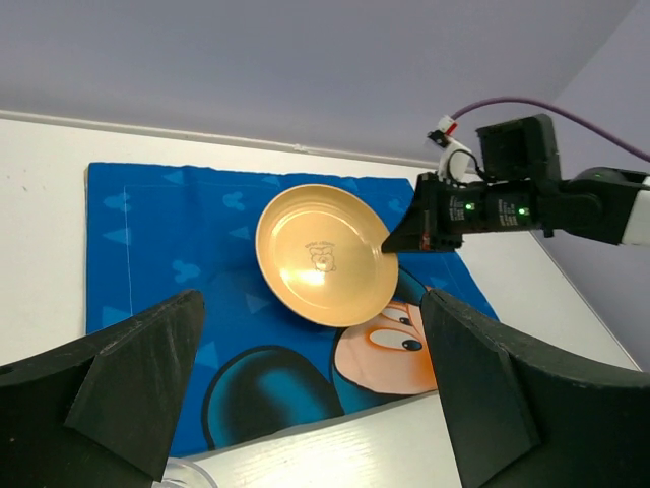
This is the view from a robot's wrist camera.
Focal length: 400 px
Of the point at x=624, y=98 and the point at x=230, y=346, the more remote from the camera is the point at x=624, y=98.
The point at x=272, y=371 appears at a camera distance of 436 millimeters.
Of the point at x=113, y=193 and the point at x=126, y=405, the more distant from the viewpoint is the point at x=113, y=193.
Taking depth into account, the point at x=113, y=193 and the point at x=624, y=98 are 920 millimeters apart.
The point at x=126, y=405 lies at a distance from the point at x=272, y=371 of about 358 millimeters.
